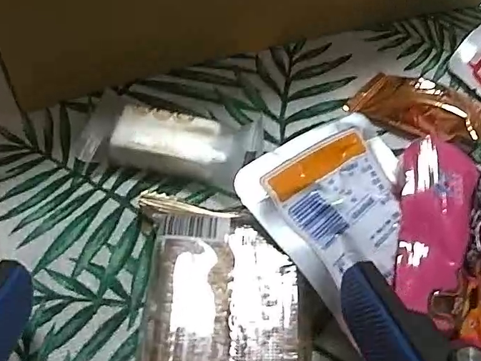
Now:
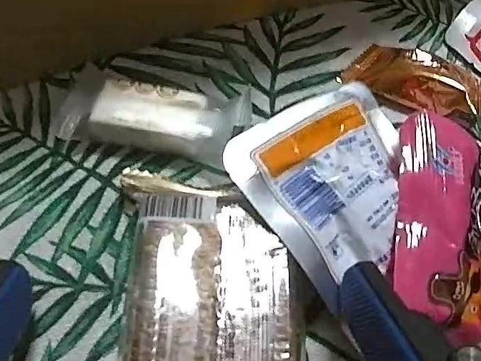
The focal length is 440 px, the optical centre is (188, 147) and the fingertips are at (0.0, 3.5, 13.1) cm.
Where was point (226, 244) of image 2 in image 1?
[238, 262]
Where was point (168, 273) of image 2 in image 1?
[185, 287]
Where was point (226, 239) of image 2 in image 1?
[238, 257]
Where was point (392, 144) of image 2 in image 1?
[392, 169]
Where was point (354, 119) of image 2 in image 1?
[355, 147]
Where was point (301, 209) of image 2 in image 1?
[309, 230]
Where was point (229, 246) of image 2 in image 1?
[242, 264]
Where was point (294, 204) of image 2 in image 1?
[302, 225]
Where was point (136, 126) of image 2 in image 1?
[153, 150]
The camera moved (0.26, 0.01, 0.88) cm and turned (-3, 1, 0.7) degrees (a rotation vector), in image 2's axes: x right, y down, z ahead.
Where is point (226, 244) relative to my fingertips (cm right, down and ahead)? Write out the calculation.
Same point in image 1: (238, 262)
Lens distortion: small
Without the rotation = (238, 262) rotated by (3, -1, -0.7) degrees = (231, 237)
Shift in y = 237 - 244 = -7 px, too small to triangulate
Depth: about 11.5 cm
Right of the camera = (x - centre x) * depth / focal length = (226 - 188) * 11.5 / 440 = 1.0 cm
Down from the camera = (y - centre y) * depth / focal length = (244 - 147) * 11.5 / 440 = 2.5 cm
Offset = (right, down, depth) - fingertips = (1.0, 2.5, 11.5) - (0.0, 3.5, 13.1) = (1.0, -1.0, -1.6) cm
Between the fingers? maybe
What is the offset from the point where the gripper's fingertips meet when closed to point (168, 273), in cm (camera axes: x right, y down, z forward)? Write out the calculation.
Same point in image 1: (185, 287)
Lens distortion: small
Without the rotation = (185, 287) rotated by (3, -1, -0.7) degrees = (179, 262)
Shift in x = 179 - 168 = 11 px
Pixels from centre = 179 - 188 = -9 px
Depth = (focal length * move right - pixels from centre * move ahead) / shift = (440 * 0.26 - (-9) * 0.88) / 11 = (114.4 - (-7.92)) / 11 = 122.32 / 11 = 11.1 cm
Right of the camera = (x - centre x) * depth / focal length = (168 - 188) * 11.1 / 440 = -0.5 cm
Down from the camera = (y - centre y) * depth / focal length = (273 - 147) * 11.1 / 440 = 3.2 cm
Offset = (right, down, depth) - fingertips = (-0.5, 3.2, 11.1) - (0.0, 3.5, 13.1) = (-0.5, -0.3, -2.0) cm
Between the fingers? yes
